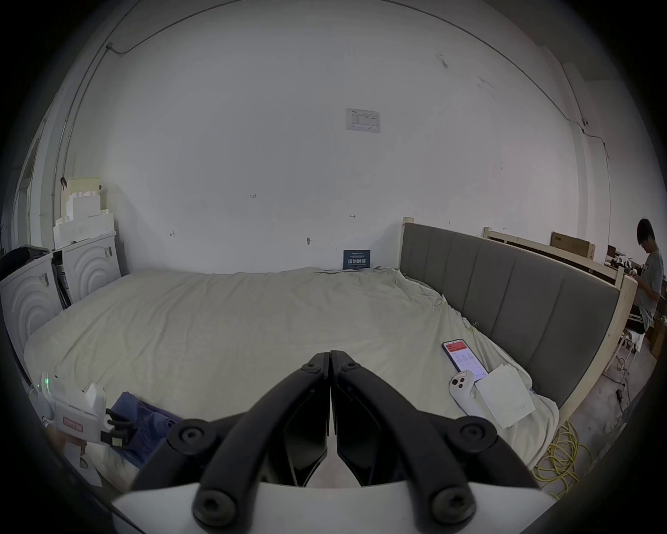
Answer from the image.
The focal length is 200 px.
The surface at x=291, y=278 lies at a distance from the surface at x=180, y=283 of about 644 mm.
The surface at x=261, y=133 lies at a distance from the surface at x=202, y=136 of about 421 mm.
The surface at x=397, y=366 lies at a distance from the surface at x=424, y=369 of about 69 mm.
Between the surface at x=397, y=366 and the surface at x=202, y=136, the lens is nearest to the surface at x=397, y=366.
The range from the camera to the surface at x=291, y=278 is 1037 mm.
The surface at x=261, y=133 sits 974 mm from the camera.
